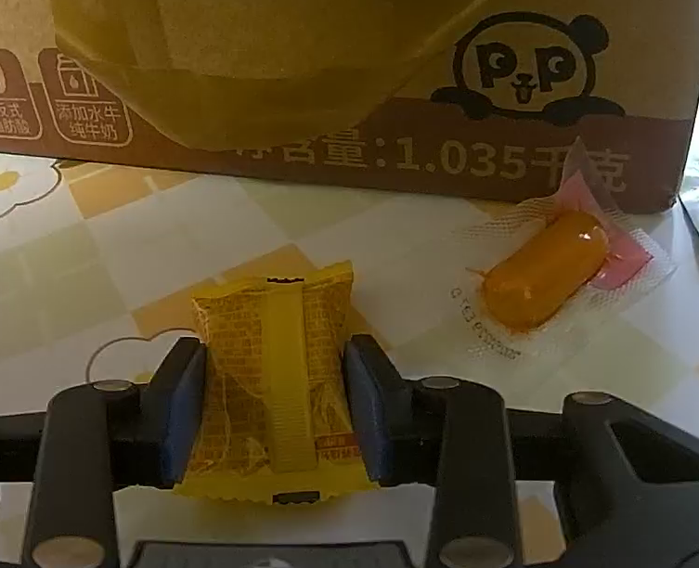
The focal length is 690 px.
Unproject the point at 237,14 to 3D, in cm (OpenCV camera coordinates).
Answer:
(-3.3, -8.0, 19.2)

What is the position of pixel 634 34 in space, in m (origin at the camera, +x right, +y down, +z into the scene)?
(0.081, -0.066, 0.172)

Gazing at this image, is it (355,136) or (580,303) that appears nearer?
(580,303)

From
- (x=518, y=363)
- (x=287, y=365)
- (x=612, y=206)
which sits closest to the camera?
(x=287, y=365)

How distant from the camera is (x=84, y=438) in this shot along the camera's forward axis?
0.255 feet

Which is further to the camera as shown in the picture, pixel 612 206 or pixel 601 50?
pixel 612 206

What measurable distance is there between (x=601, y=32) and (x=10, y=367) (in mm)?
196

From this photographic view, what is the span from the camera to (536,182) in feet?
0.705

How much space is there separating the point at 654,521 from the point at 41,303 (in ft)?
0.640

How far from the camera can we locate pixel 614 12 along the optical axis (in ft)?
0.555

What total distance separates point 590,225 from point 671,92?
46mm

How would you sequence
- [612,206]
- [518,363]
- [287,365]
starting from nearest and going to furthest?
[287,365] → [518,363] → [612,206]

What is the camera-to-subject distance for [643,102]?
186 mm

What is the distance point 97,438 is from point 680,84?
0.179 meters

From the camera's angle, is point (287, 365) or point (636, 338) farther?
point (636, 338)

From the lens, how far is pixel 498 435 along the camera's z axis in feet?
0.271

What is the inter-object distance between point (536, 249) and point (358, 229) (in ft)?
0.200

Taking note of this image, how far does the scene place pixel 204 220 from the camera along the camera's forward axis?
0.234 meters

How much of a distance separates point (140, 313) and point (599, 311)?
5.27 inches

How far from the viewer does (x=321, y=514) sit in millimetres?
134

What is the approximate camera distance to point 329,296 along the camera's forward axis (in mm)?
134

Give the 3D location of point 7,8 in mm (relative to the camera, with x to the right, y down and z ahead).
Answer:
(-126, -100, 219)

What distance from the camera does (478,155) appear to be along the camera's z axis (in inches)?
8.43
